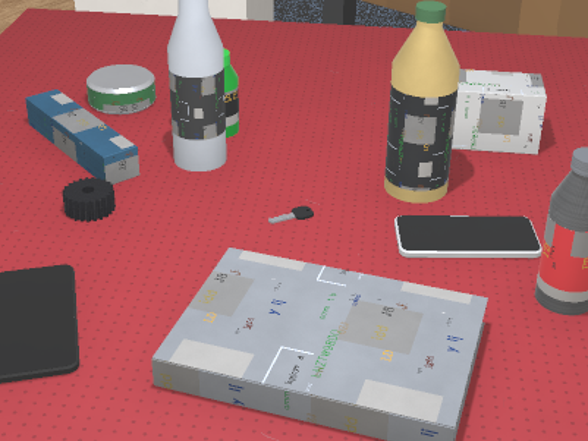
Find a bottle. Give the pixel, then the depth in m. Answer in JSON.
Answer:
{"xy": [197, 75], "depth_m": 1.019}

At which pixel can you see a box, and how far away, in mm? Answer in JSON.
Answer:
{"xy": [82, 136], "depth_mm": 1070}

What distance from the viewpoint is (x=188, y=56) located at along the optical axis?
3.306 ft

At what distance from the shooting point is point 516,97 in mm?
1088

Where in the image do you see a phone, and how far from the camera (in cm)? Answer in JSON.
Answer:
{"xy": [467, 236], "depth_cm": 95.9}

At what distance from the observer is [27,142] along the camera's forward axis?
113.6 cm

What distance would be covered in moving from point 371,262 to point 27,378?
1.106ft

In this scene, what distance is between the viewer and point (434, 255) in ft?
3.077

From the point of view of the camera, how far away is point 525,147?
3.674 ft

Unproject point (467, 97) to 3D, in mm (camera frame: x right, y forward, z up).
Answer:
(200, 1096, 142)

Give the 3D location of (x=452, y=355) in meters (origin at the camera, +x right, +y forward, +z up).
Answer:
(0.128, 0.775, -0.109)

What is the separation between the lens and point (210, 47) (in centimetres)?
101.2

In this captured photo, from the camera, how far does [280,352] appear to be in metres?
0.777

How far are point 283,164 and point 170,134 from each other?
0.155 meters

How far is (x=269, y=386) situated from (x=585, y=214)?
305 millimetres

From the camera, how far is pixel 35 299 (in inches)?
34.13
